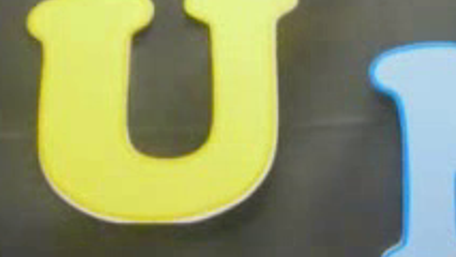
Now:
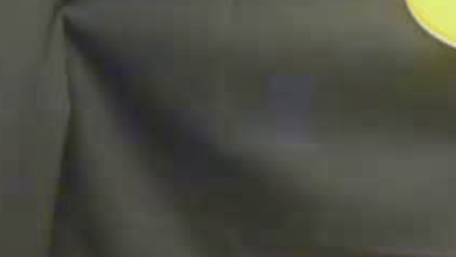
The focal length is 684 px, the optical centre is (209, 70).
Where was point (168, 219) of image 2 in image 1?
out of view
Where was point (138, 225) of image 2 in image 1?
out of view
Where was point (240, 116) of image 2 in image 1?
out of view
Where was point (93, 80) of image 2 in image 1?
out of view
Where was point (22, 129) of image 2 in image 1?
out of view
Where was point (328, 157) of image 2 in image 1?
out of view
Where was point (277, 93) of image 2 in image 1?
out of view
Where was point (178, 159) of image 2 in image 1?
out of view
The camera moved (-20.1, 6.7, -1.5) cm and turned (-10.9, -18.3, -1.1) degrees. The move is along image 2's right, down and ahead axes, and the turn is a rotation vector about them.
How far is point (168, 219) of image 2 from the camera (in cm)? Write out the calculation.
Match in image 1: out of view, so can't triangulate
Depth ≈ 102.8 cm
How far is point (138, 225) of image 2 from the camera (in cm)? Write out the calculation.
Match in image 1: out of view, so can't triangulate
Depth ≈ 103.0 cm
